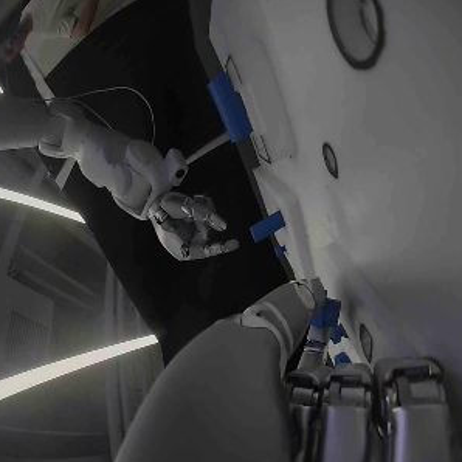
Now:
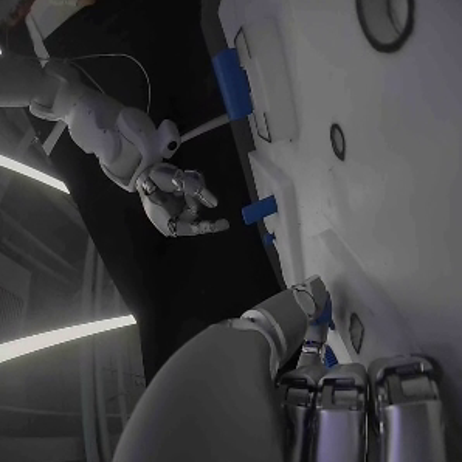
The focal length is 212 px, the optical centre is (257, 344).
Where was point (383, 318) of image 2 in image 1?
[388, 329]
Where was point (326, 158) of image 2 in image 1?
[322, 176]
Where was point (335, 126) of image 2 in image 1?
[326, 145]
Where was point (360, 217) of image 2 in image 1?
[358, 232]
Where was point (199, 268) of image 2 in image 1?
[216, 284]
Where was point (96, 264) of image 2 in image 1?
[116, 288]
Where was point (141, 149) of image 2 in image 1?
[151, 180]
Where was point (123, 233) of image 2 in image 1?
[140, 256]
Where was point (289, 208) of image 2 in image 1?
[295, 222]
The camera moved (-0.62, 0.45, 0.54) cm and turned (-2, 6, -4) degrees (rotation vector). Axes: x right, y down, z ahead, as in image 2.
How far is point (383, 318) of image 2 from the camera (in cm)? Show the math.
In image 1: (388, 329)
Lens distortion: too large to triangulate
Depth by eye ≈ 8.6 cm
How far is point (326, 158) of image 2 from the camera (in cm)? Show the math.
In image 1: (322, 176)
Lens distortion: too large to triangulate
Depth by eye ≈ 8.8 cm
